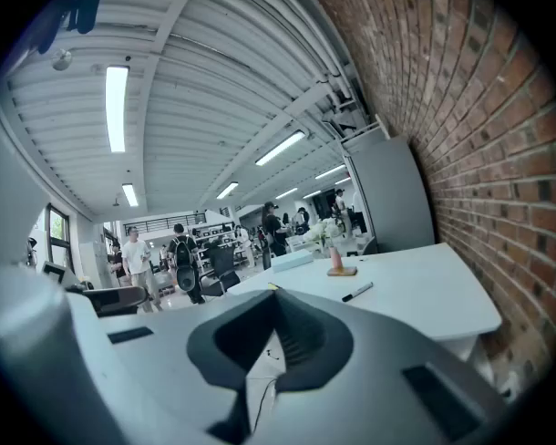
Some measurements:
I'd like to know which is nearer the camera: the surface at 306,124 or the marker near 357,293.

The marker near 357,293, it seems.

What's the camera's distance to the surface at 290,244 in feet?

I'd estimate 7.7 feet.

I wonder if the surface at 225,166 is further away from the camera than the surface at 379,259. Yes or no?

yes

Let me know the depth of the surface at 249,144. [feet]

Roughly 8.5 feet.

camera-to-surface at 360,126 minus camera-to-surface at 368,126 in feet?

The surface at 360,126 sits 2.9 feet further back.

